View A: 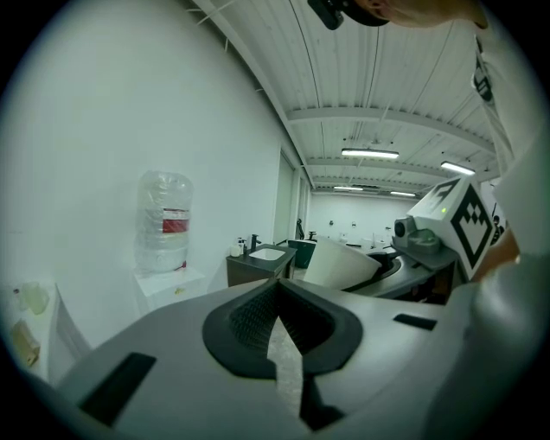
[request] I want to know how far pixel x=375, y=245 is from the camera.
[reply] I'd estimate 4424 mm.
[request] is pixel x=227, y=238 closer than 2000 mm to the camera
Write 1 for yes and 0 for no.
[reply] 1
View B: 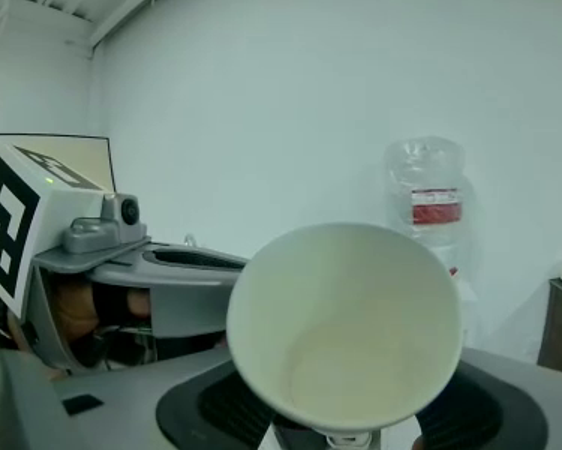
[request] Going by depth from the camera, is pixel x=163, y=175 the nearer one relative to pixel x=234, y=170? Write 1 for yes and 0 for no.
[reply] 0
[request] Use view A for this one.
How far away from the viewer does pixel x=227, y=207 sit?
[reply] About 1084 mm.
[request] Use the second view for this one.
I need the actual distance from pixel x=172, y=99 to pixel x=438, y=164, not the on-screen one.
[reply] Just about 1276 mm.
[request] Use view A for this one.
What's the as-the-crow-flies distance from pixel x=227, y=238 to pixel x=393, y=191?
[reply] 5834 mm
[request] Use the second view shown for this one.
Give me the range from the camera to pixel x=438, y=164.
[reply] Estimated at 509 mm.
